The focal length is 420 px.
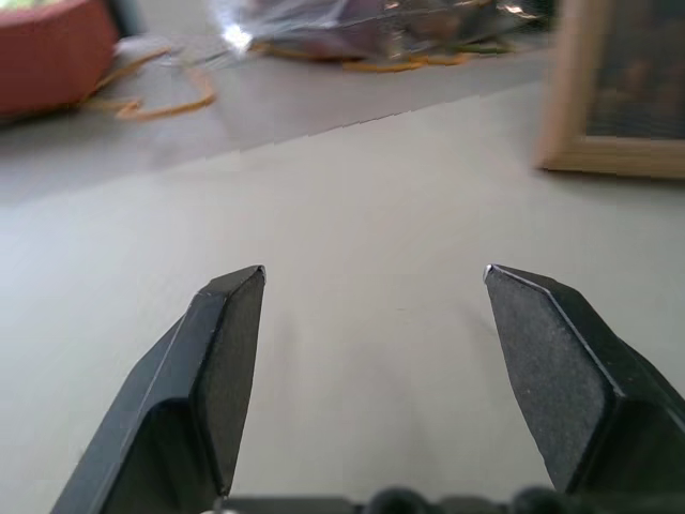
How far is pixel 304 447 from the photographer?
0.321 feet

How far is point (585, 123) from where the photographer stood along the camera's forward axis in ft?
0.589

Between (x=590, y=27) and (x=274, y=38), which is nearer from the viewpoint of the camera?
(x=590, y=27)

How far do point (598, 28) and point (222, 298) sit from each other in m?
0.189

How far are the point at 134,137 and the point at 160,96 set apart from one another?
6.8 cm

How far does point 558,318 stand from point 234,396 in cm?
5.8

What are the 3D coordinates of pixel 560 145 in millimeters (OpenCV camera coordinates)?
(95, -50, 183)

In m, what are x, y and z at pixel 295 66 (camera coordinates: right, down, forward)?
(-0.039, -0.158, 0.346)

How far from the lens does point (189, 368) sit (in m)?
0.062

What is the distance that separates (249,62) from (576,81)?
276mm

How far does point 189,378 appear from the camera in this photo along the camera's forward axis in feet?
0.201

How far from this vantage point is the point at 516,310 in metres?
0.089

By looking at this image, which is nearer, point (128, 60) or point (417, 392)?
point (417, 392)

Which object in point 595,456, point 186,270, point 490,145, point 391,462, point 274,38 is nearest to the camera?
point 595,456

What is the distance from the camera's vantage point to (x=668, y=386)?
0.060m

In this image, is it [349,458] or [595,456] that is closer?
[595,456]

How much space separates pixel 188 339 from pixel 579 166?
18.3cm

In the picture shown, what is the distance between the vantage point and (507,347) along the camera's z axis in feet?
0.307

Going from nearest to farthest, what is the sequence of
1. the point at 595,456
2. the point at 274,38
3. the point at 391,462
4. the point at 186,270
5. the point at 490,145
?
the point at 595,456, the point at 391,462, the point at 186,270, the point at 490,145, the point at 274,38

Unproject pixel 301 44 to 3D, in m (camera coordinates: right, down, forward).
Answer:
(-0.031, -0.158, 0.309)

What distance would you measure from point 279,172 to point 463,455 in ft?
0.515

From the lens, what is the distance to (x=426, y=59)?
1.071 feet

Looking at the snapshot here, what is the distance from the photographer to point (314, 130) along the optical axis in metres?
0.247
